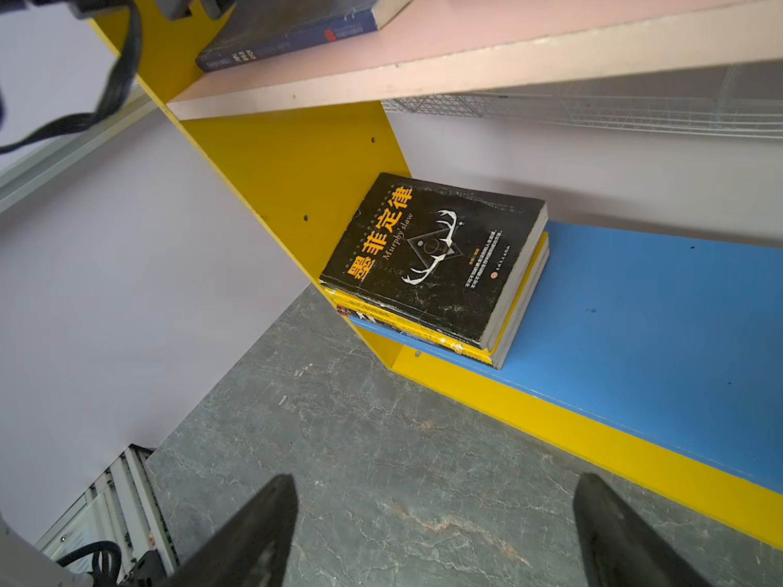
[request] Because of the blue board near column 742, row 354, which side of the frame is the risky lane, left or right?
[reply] right
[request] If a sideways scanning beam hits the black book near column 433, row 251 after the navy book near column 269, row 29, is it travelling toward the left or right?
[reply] right
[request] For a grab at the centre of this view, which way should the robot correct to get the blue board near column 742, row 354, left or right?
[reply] right
